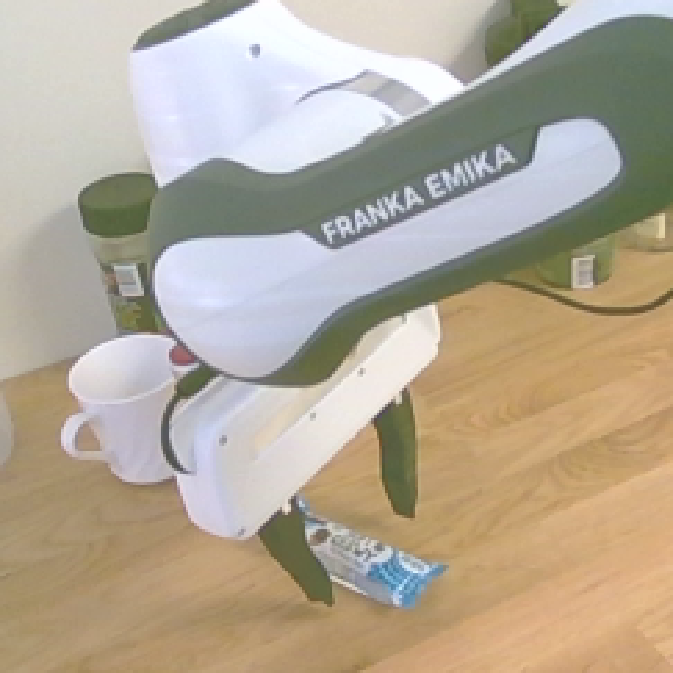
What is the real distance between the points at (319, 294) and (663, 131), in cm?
14.3
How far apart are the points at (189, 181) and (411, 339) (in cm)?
26.5
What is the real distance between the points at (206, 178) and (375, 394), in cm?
25.6
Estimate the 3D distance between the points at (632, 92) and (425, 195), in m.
0.078
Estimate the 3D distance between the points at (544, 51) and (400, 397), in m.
0.366
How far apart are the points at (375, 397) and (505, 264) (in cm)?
29.3
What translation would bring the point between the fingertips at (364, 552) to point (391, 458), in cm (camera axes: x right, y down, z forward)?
1.8, -6.1, -0.6
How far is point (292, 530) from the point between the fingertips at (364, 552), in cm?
9.1
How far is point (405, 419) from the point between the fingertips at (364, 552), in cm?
9.1
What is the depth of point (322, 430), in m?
0.614
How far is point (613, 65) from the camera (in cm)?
31.5
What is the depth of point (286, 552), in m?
0.642
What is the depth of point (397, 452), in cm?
69.0
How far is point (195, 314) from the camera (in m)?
0.421
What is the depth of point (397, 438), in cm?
68.7
